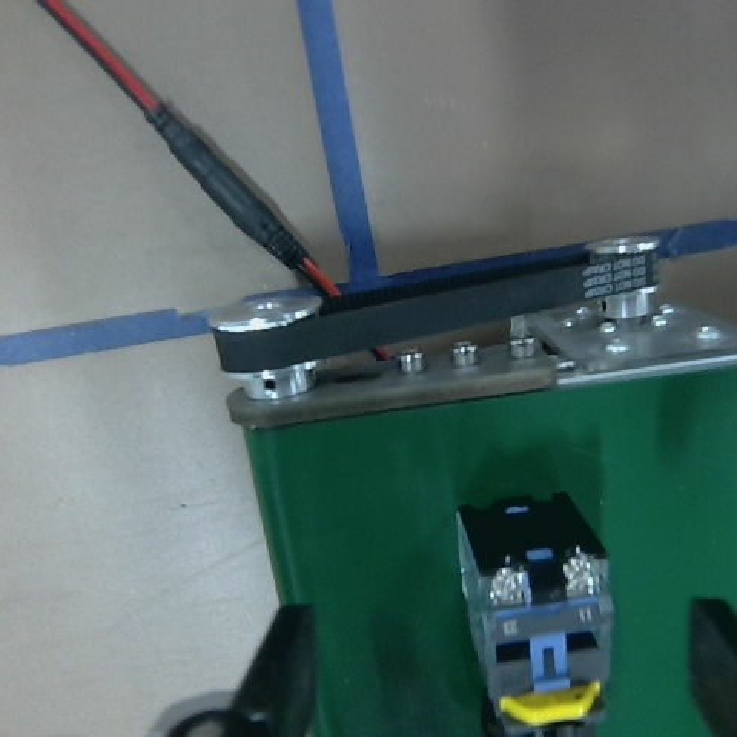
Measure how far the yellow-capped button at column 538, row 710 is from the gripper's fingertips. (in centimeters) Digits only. 2.2
